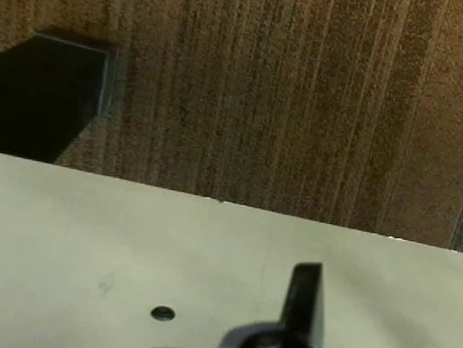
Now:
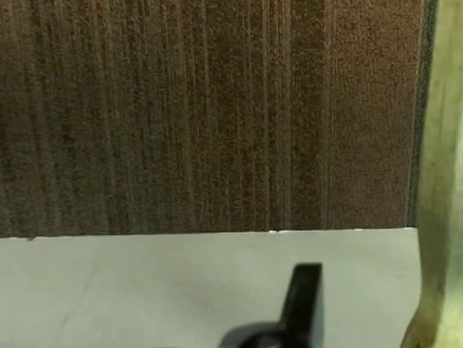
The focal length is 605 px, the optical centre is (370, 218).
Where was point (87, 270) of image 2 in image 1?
[267, 236]
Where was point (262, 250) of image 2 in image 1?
[386, 250]
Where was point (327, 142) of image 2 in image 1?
[398, 163]
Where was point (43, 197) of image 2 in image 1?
[148, 154]
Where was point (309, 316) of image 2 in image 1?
on the gripper
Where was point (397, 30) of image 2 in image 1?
out of view
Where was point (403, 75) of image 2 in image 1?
out of view
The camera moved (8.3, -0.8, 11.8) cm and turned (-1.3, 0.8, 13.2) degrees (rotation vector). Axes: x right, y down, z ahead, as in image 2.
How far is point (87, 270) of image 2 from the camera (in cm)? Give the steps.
Match in image 1: (267, 236)
Lens distortion: small
Corrected for the turn = (267, 236) rotated by (1.3, -0.8, -13.2) degrees = (264, 246)
Parallax in x = 264 - 87 = 177 px
Pixels from centre = 264 - 370 = -106 px
Depth = (focal length · move right - pixels from centre · move ahead) / parallax = (605 · 8.3 - (-106) · 11.8) / 177 = (5021.5 - (-1250.8)) / 177 = 6272.3 / 177 = 35.4 cm
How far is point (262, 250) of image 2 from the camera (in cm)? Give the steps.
Match in image 1: (386, 250)
Lens distortion: small
Corrected for the turn = (386, 250) rotated by (1.3, -0.8, -13.2) degrees = (383, 233)
Parallax in x = 383 - 262 = 121 px
Pixels from centre = 383 - 370 = 13 px
Depth = (focal length · move right - pixels from centre · move ahead) / parallax = (605 · 8.3 - 13 · 11.8) / 121 = (5021.5 - 153.4) / 121 = 4868.1 / 121 = 40.2 cm
